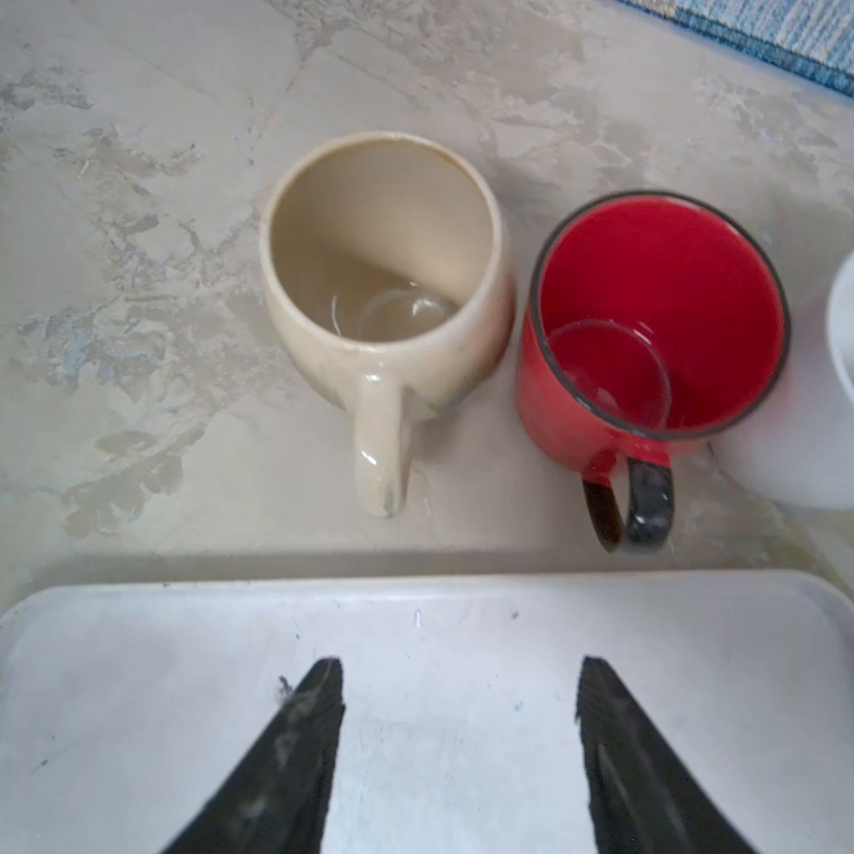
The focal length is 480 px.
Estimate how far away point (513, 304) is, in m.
0.187
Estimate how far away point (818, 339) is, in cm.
14.8
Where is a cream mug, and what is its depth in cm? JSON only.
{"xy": [352, 200], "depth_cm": 19.7}
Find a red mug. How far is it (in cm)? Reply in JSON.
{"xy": [656, 333], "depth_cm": 23.3}
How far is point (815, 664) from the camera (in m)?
0.210
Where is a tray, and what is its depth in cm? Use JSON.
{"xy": [124, 680], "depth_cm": 20.8}
